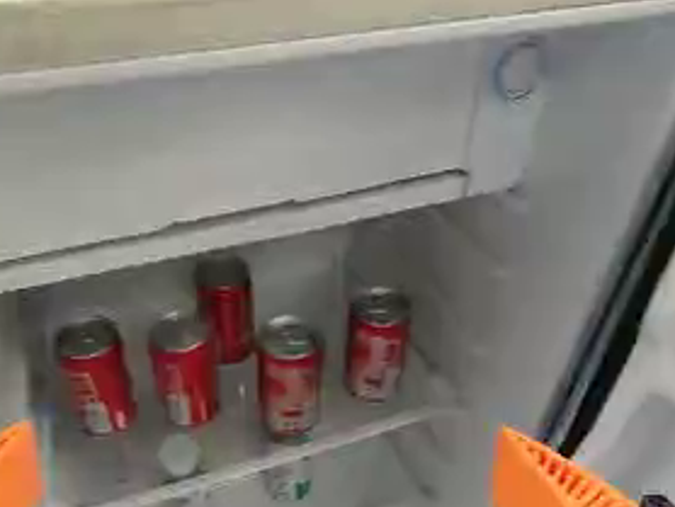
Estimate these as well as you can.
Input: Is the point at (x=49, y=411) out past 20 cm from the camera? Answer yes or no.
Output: yes
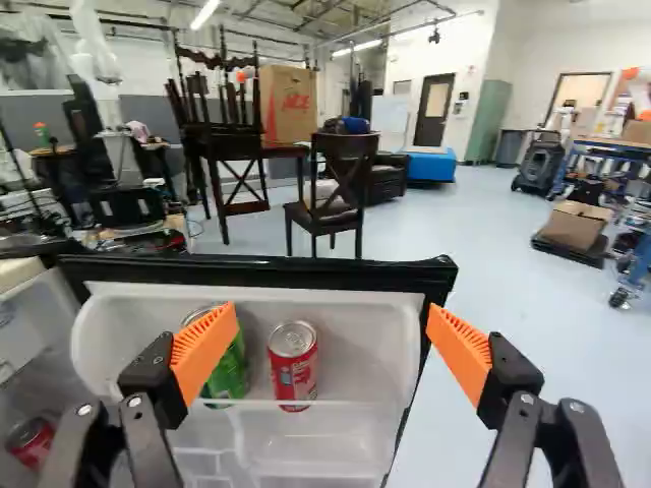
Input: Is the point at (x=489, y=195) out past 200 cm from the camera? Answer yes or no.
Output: yes
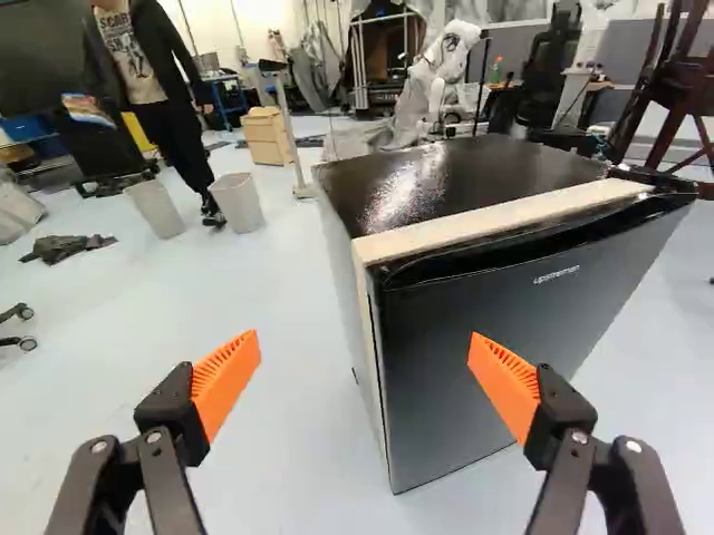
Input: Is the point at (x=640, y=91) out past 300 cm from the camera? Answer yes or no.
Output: no
